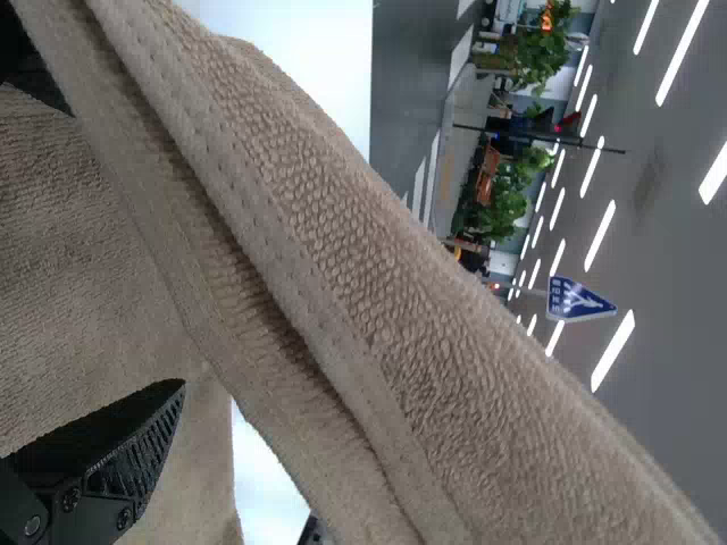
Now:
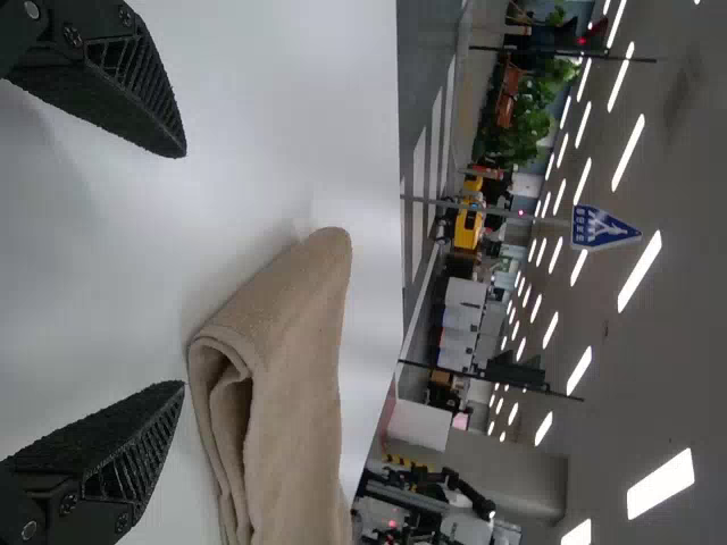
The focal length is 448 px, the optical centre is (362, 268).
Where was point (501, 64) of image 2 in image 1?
[482, 146]
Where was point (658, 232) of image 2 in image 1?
[631, 311]
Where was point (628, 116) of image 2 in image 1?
[600, 201]
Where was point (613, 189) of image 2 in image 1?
[587, 269]
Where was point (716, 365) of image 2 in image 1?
[694, 451]
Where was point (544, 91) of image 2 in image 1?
[521, 175]
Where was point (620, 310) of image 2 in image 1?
[594, 390]
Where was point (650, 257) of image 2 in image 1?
[623, 336]
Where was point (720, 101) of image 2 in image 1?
[685, 190]
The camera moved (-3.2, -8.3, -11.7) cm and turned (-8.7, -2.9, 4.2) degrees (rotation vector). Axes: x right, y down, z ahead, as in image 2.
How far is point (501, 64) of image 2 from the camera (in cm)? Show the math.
Same point in image 1: (482, 146)
Lens distortion: small
Without the rotation = (482, 146) rotated by (8.7, 2.9, -4.2) degrees = (502, 56)
Shift in y = 56 - 64 = -8 px, too small to triangulate
Depth: about 1040.5 cm
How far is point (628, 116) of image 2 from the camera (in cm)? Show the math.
Same point in image 1: (600, 201)
Lens distortion: small
Without the rotation = (600, 201) rotated by (8.7, 2.9, -4.2) degrees = (631, 107)
Shift in y = 107 - 116 = -9 px, too small to triangulate
Depth: about 676.0 cm
